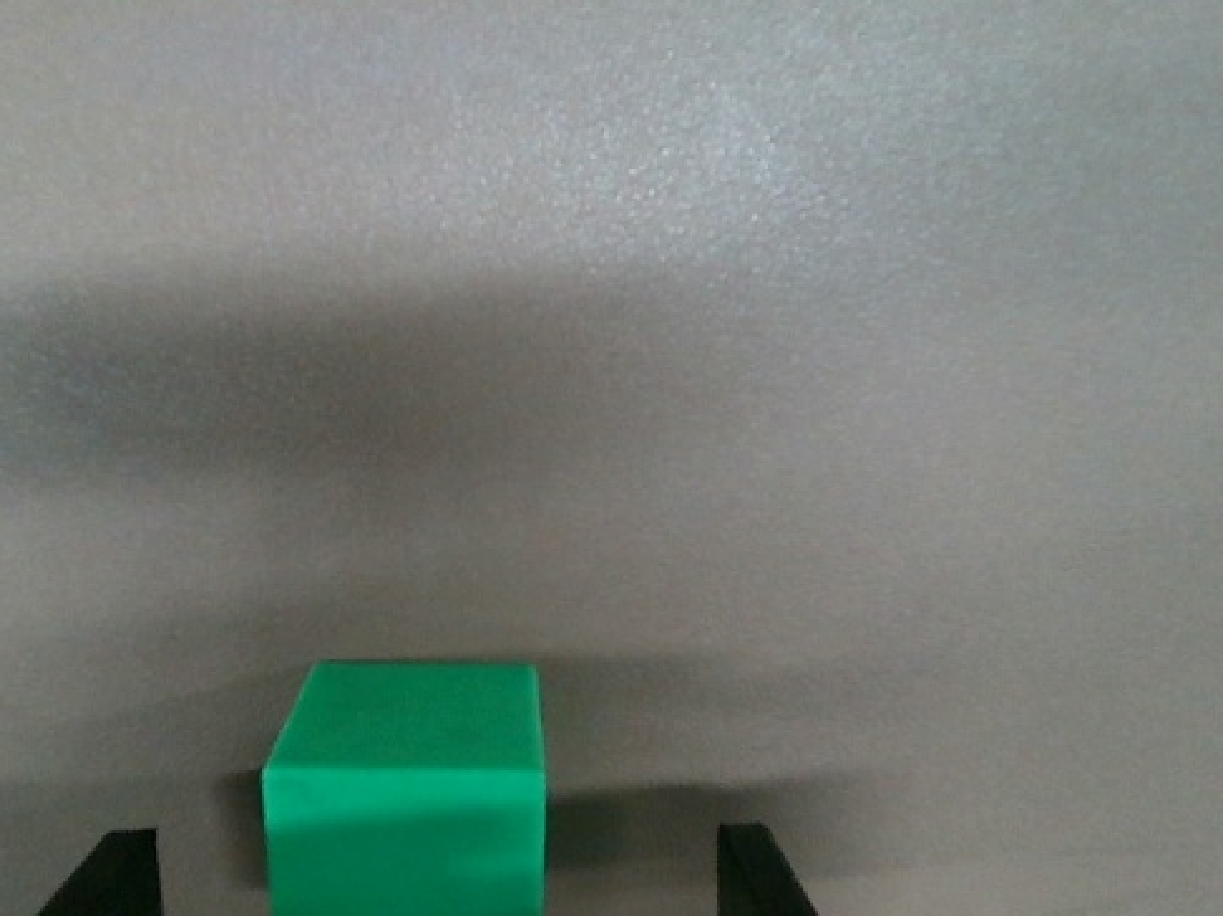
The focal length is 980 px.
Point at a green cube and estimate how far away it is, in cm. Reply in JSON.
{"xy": [406, 766], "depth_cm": 12.3}
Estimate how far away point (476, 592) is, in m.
0.148
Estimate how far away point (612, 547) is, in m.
0.146
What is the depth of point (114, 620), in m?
0.148
